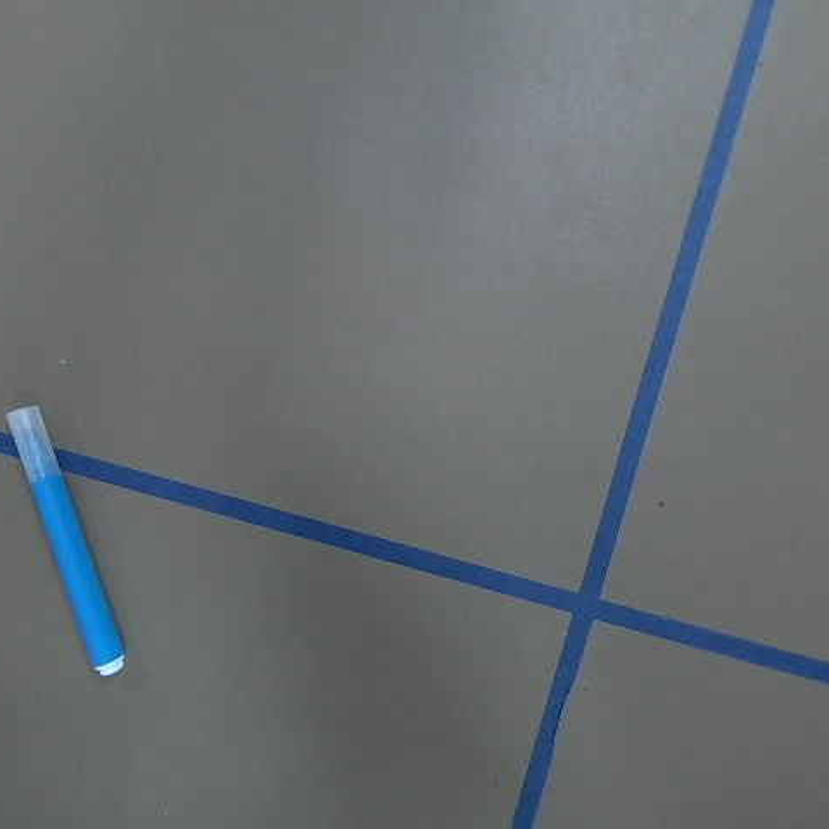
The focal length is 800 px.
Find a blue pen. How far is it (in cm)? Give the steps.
Position in the image: (102, 643)
Edge pixels: (21, 408), (113, 672)
Span in pixels = √((113 - 21)² + (672 - 408)²) = 280 px
Physical span ≈ 13.3 cm
Depth = focal length × physical span / span in pixels = 800 × 13.3 / 280 = 38.0 cm
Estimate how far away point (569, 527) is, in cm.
38.5
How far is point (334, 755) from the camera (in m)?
0.389
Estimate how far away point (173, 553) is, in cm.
39.0
